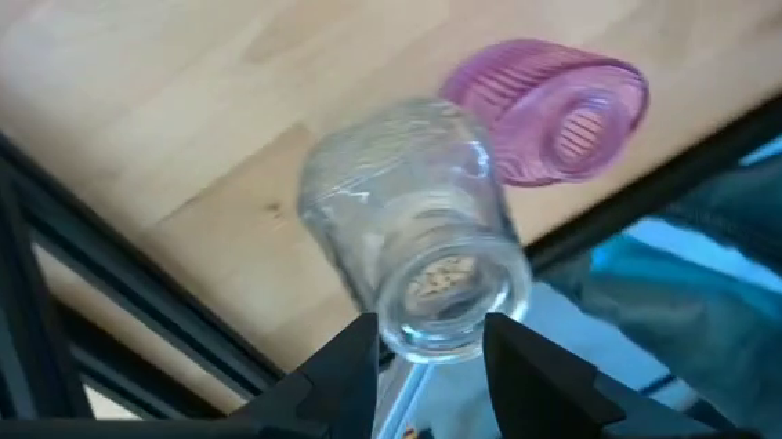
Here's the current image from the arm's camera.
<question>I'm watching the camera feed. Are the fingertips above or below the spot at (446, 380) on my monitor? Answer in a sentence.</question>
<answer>The fingertips appear above the spot at (446, 380) in the photo.</answer>
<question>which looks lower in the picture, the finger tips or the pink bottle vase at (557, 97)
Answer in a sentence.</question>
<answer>In the picture, the finger tips appear lower than the pink bottle vase at (557, 97).</answer>
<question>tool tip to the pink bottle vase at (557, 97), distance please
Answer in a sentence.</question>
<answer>The separation between the fingertips and the pink bottle vase at (557, 97) measures 0.107 m.</answer>
